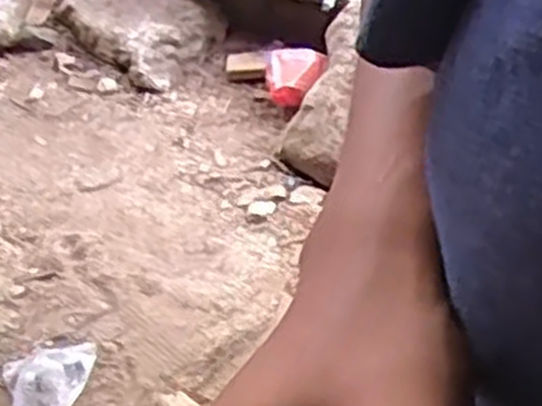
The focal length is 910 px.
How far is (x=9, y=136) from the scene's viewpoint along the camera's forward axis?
0.70 metres

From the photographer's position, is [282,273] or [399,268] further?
[282,273]

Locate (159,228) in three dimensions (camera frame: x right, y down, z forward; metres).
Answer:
(-0.076, 0.017, 0.622)

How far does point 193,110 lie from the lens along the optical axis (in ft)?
2.35

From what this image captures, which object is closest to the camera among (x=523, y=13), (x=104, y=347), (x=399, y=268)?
(x=523, y=13)

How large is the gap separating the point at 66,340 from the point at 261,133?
236 mm

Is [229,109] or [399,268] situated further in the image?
[229,109]

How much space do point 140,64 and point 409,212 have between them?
50.4cm

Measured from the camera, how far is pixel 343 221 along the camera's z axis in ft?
0.87

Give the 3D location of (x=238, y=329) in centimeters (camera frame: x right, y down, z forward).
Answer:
(-2.0, 7.7, 56.0)

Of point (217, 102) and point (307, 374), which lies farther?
point (217, 102)

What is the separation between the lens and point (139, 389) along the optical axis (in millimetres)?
531

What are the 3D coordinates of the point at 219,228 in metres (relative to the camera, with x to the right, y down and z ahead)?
(-0.035, 0.017, 0.621)

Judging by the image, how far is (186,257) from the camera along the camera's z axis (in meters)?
0.60

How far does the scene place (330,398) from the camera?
0.680 ft

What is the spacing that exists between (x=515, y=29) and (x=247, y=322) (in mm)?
425

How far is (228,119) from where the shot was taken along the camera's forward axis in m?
0.71

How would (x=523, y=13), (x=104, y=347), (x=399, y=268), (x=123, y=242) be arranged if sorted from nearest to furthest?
(x=523, y=13)
(x=399, y=268)
(x=104, y=347)
(x=123, y=242)

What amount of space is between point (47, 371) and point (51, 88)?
28.6 centimetres

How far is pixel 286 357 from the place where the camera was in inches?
8.91

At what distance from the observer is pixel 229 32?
2.597ft

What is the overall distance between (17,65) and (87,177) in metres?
0.15

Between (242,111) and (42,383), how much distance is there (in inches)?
11.28
